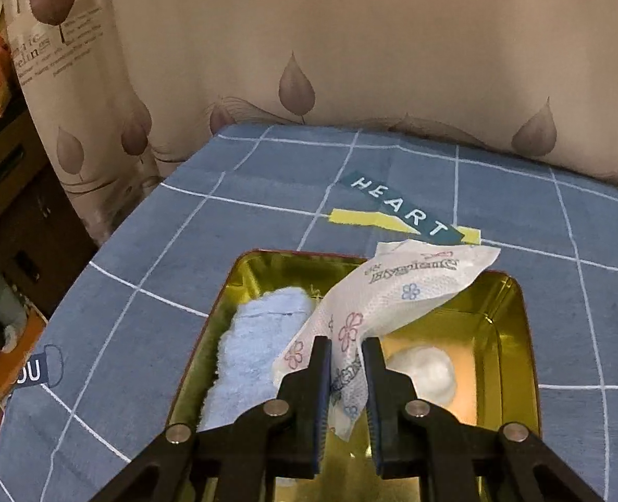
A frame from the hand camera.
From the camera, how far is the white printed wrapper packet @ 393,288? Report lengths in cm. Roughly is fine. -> approximately 11 cm
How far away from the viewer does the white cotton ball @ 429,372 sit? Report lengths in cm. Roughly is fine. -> approximately 14 cm
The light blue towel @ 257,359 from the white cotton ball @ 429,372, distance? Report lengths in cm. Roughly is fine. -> approximately 9 cm
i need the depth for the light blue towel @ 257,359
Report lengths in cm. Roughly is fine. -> approximately 16 cm
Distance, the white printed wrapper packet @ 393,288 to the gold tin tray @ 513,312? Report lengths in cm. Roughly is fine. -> approximately 10 cm
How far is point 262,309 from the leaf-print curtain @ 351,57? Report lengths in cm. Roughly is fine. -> approximately 29 cm
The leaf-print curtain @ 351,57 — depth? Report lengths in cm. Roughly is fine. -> approximately 31 cm
